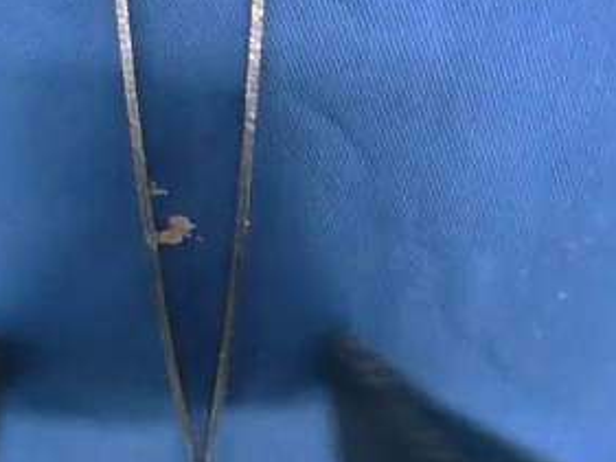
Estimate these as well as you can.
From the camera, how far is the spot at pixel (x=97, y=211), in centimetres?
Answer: 12.9 centimetres
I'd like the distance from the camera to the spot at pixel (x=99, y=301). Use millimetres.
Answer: 136 millimetres
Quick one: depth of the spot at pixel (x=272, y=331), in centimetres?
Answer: 14.3 centimetres
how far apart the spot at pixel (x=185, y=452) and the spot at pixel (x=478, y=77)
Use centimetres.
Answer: 8.2 centimetres
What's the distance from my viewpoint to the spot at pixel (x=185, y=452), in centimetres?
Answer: 15.3 centimetres
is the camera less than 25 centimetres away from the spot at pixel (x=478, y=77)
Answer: yep
